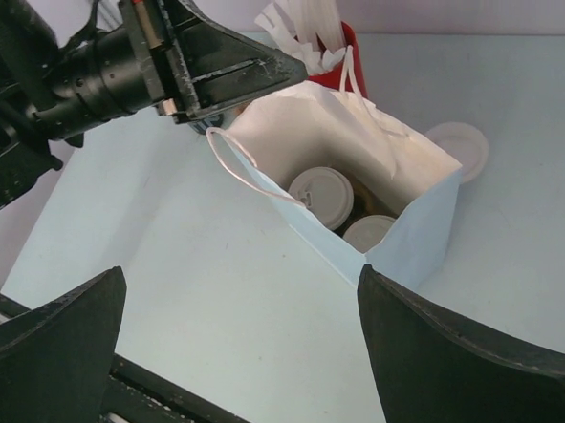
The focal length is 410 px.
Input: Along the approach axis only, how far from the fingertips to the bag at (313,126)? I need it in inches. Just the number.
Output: 13.8
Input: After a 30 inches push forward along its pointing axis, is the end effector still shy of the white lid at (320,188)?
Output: No
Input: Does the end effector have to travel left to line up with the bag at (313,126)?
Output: No
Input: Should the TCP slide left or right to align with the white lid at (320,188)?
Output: right
